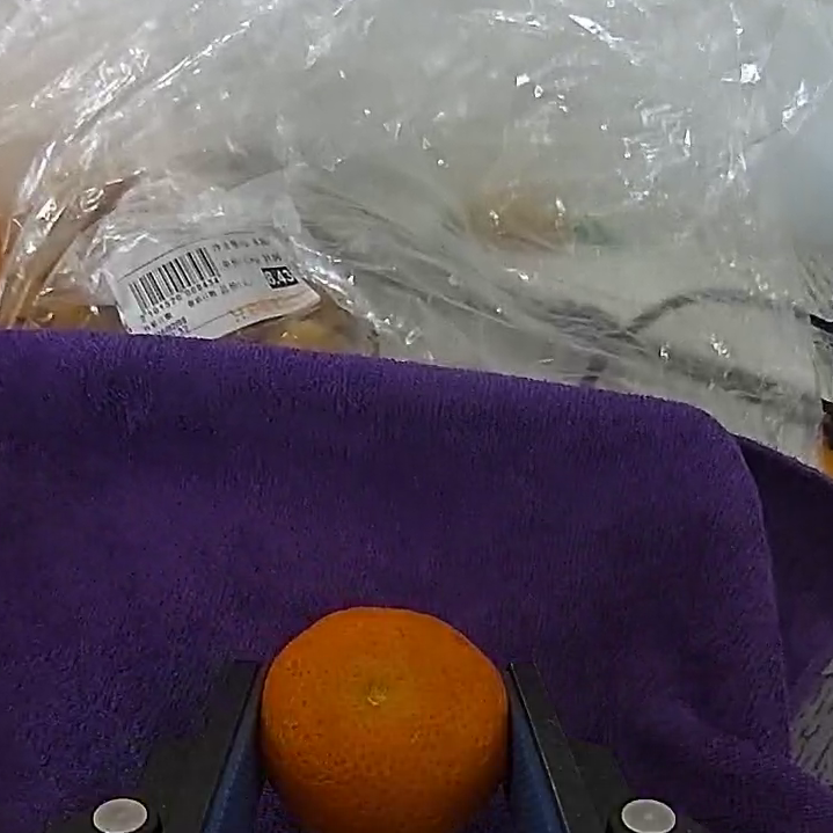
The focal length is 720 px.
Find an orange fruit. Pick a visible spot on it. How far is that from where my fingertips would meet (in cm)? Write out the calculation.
Where the fingertips would meet: at (389, 697), depth ≈ 12.9 cm
Orange fruit: at (385, 733), depth ≈ 9.6 cm
Ahead = object depth - fingertip depth = 9.6 - 12.9 = -3.3 cm
Right of the fingertips ≈ -0.1 cm
Down from the fingertips ≈ -0.4 cm
Distance = √(ahead² + right² + down²) = √((-3.3)² + (-0.1)² + (-0.4)²) = 3.3 cm
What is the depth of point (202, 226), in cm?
17.9
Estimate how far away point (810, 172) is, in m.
0.265
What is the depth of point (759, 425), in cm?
18.7
